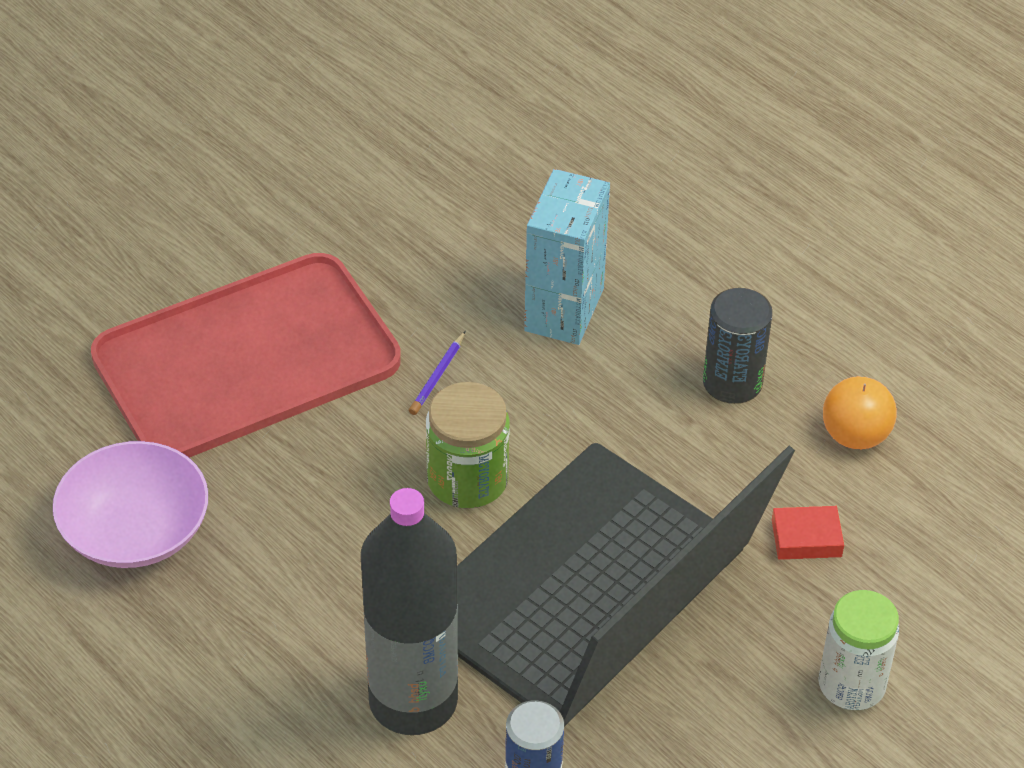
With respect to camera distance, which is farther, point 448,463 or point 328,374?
point 328,374

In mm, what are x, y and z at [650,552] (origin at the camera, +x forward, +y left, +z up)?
(2488, -142, -173)

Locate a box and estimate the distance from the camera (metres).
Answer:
[566, 256], 2.594 metres

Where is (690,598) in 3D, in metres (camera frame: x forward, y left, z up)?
(2.447, -0.180, -0.217)

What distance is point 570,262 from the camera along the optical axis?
2599mm

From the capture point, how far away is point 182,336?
269.0 centimetres

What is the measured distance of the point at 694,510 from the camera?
2526mm

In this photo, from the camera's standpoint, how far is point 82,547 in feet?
8.114

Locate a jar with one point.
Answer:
(859, 650)

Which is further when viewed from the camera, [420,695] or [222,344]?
[222,344]

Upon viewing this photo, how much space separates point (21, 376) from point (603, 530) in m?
0.668

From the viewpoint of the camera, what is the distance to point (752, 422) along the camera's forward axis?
2622mm

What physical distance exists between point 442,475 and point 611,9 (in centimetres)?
82.7

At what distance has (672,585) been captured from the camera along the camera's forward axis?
7.584 feet

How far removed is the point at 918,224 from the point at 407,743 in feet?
3.014

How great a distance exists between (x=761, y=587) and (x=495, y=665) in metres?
0.292

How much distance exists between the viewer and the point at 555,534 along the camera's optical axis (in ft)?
8.213

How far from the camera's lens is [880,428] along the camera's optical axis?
2555mm

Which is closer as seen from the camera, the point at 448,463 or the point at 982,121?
the point at 448,463
